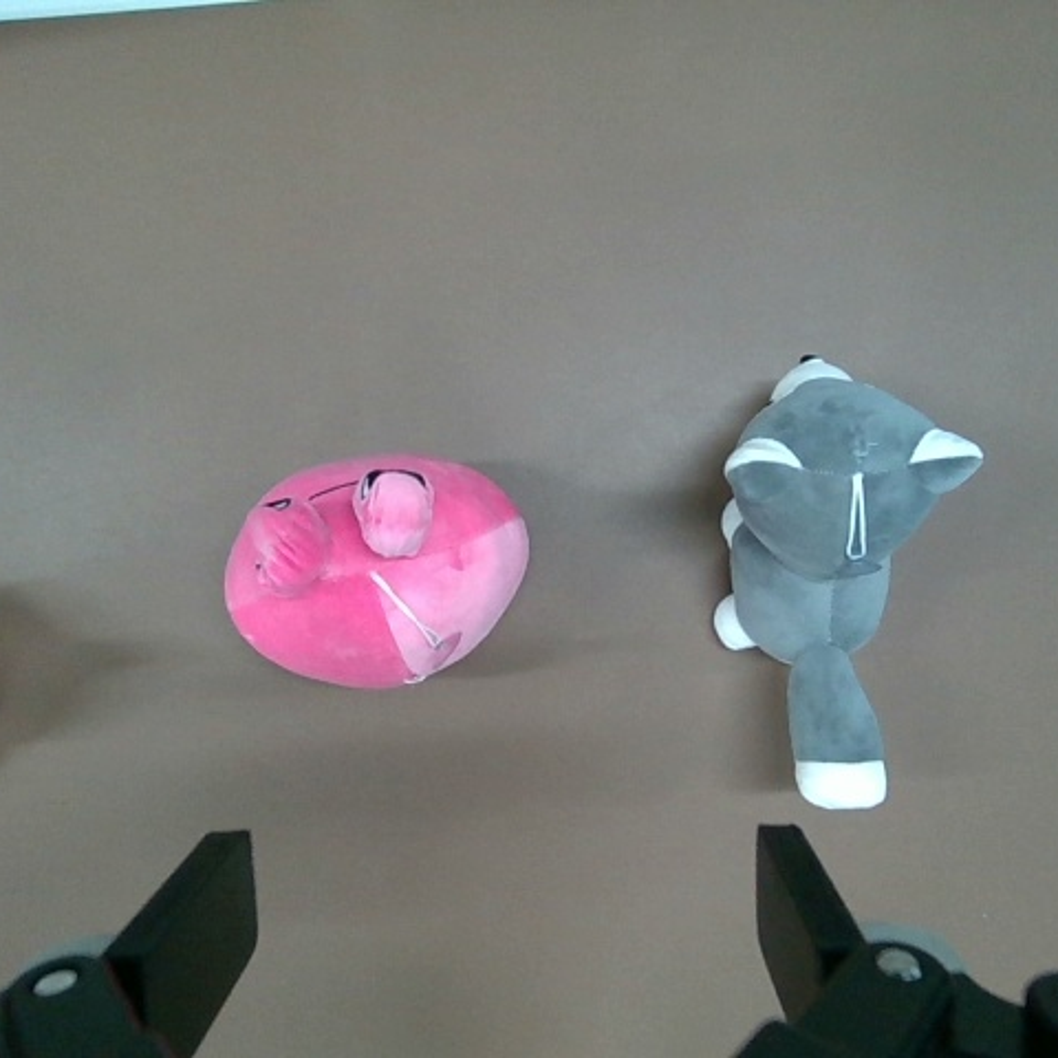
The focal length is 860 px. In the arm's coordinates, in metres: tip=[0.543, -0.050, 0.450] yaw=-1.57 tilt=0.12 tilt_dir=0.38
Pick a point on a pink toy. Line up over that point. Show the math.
Pink toy: at (373, 567)
Where the gripper would land: (570, 609)
Error right in the picture: about -0.103 m
Error up in the picture: about 0.039 m
Picture right, in the arm's axes = (cos(yaw), sin(yaw)) = (cos(-1.57), sin(-1.57)) = (0.001, -1.000)
Picture up, in the arm's axes = (-sin(yaw), cos(yaw)) = (1.000, 0.001)
Move = error right * picture right + error up * picture up = -0.103 * (0.001, -1.000) + 0.039 * (1.000, 0.001) = (0.039, 0.103) m
Target = tip + move = (0.543, -0.050) + (0.039, 0.103) = (0.582, 0.053) m
Length of the move = sqrt(0.039^2 + 0.103^2) = 0.110 m
Lined up before the move (within 0.02 m)? 0.110 >= 0.02, so no
